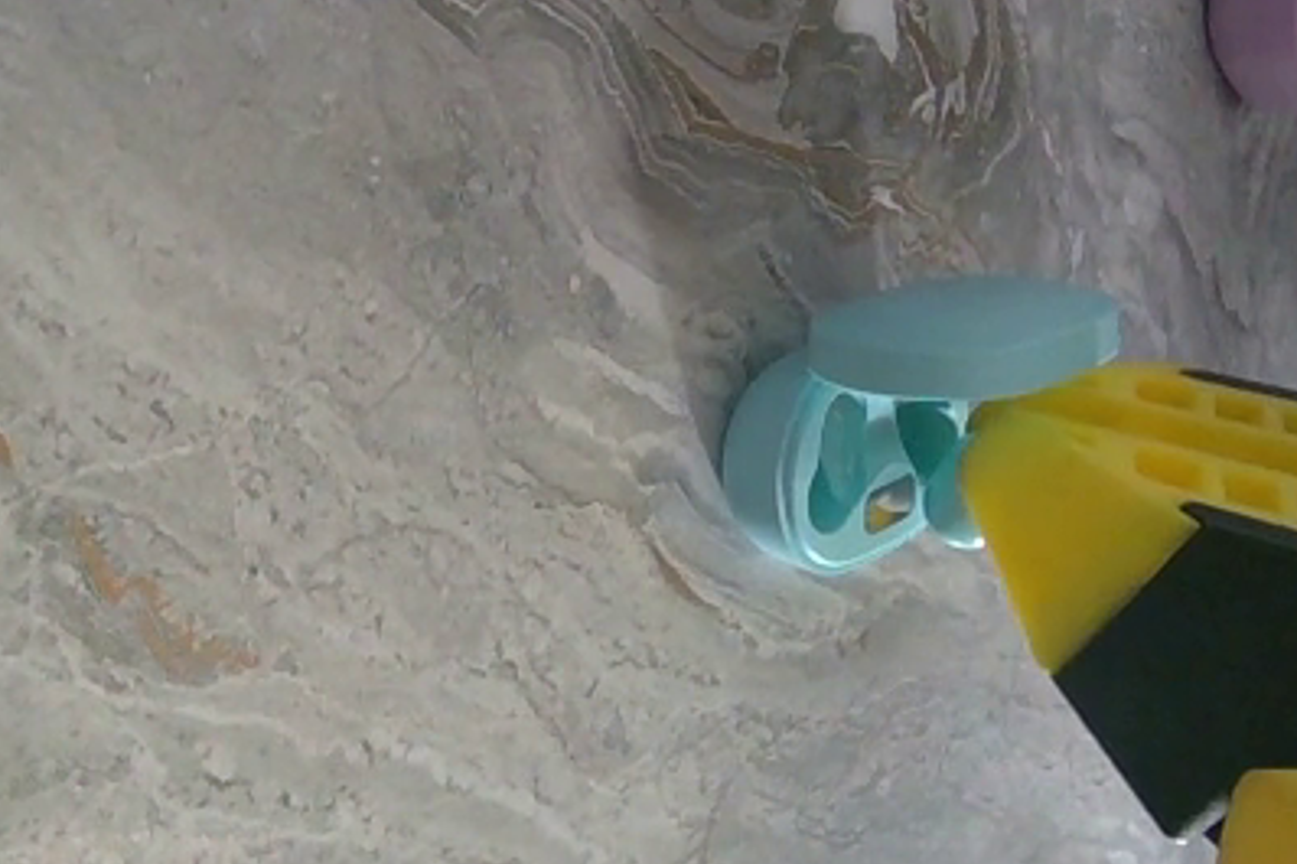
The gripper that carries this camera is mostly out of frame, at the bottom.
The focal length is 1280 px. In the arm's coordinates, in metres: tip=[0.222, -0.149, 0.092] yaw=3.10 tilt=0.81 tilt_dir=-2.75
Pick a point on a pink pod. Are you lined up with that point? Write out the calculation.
Pink pod: at (1288, 17)
Where the gripper would land if lowered vertically: (100, 598)
Gap right in the image: about 0.306 m
Gap up in the image: about 0.092 m
Image right, in the arm's axes = (cos(yaw), sin(yaw)) = (cos(3.10), sin(3.10)) = (-0.999, 0.042)
Image up, in the arm's axes = (-sin(yaw), cos(yaw)) = (-0.042, -0.999)
Move = gap right * image right + gap up * image up = 0.306 * (-0.999, 0.042) + 0.092 * (-0.042, -0.999) = (-0.310, -0.079) m
Target = tip + move = (0.222, -0.149) + (-0.310, -0.079) = (-0.088, -0.228) m
Length of the move = sqrt((-0.310)^2 + (-0.079)^2) = 0.320 m
Lined up (within 0.02 m)? 0.320 >= 0.02, so no
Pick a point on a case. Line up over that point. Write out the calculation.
Case: at (865, 448)
Where the gripper would land if lowered vertically: (100, 598)
Gap right in the image: about 0.129 m
Gap up in the image: about 0.003 m
Image right, in the arm's axes = (cos(yaw), sin(yaw)) = (cos(3.10), sin(3.10)) = (-0.999, 0.042)
Image up, in the arm's axes = (-sin(yaw), cos(yaw)) = (-0.042, -0.999)
Move = gap right * image right + gap up * image up = 0.129 * (-0.999, 0.042) + 0.003 * (-0.042, -0.999) = (-0.129, 0.002) m
Target = tip + move = (0.222, -0.149) + (-0.129, 0.002) = (0.093, -0.147) m
Length of the move = sqrt((-0.129)^2 + 0.002^2) = 0.129 m
Lined up already (within 0.02 m)? 0.129 >= 0.02, so no
